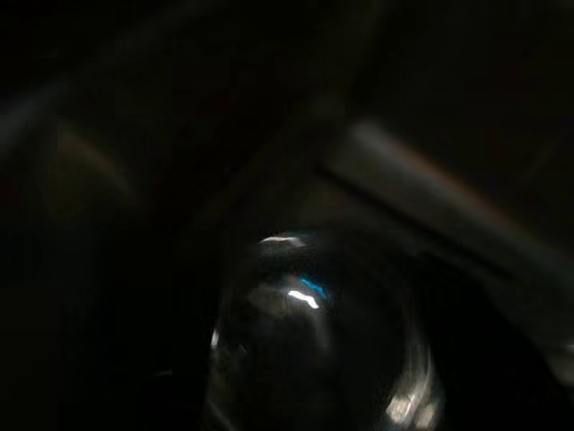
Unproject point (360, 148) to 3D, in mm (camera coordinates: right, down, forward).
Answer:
(71, -56, 340)

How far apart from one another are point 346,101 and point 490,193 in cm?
15.7

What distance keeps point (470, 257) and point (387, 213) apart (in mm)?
86

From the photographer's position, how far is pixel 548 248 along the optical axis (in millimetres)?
329

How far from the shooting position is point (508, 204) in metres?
0.33

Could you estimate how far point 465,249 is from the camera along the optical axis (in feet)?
1.09

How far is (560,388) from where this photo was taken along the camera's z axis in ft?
0.23

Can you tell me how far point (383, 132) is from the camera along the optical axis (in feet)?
1.13

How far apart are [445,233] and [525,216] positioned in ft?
0.24

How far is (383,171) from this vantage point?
1.110 feet

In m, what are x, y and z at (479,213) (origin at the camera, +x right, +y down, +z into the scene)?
(0.181, 0.004, 0.336)

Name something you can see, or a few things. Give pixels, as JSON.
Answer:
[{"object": "bowl", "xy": [313, 342]}]

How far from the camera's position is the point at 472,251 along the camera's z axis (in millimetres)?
332

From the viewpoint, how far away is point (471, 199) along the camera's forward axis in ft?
1.10
